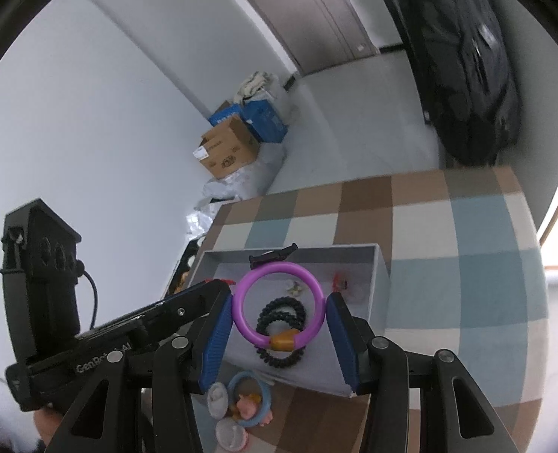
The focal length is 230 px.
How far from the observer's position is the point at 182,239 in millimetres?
1101

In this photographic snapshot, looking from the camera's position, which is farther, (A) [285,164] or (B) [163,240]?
(A) [285,164]

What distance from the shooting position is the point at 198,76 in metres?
1.189

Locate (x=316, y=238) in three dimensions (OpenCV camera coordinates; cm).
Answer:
(4.2, 1.3, 25.5)

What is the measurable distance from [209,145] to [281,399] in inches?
43.45

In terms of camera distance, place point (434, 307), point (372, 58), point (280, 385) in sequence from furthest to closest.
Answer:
point (372, 58), point (280, 385), point (434, 307)

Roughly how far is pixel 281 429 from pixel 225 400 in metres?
0.063

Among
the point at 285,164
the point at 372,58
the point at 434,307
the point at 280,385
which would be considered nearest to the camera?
the point at 434,307

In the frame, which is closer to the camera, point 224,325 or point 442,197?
point 224,325

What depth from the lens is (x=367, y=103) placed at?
1172mm

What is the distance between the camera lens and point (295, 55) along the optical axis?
1917mm

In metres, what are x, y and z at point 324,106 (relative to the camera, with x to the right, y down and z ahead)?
(0.305, -0.812, 1.401)

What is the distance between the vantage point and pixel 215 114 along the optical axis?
120.9 centimetres

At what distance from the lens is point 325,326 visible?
18.3 cm

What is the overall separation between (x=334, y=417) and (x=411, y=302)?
0.112 meters

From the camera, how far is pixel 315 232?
0.260m

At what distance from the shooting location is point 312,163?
1.078 metres

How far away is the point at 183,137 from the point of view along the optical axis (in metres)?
1.107

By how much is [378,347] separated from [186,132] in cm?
130.6

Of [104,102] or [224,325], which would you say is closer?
[224,325]

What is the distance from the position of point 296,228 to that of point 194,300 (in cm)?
17.1

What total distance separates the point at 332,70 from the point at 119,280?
7.808 feet

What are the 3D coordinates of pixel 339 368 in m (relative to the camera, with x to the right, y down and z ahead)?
(0.048, 0.112, 0.154)
